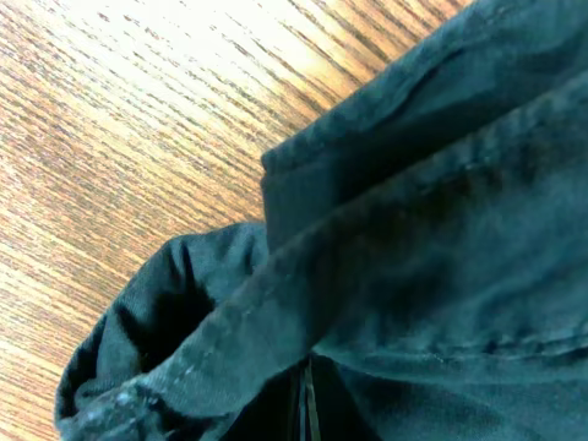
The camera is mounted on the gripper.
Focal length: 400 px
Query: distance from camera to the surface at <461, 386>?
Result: I'd estimate 10.2 centimeters.
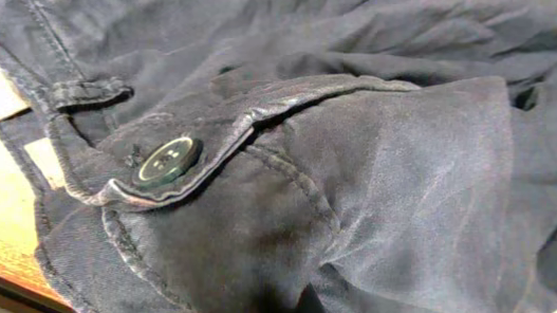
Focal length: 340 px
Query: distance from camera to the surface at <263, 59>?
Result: I'd estimate 21.6 centimeters.
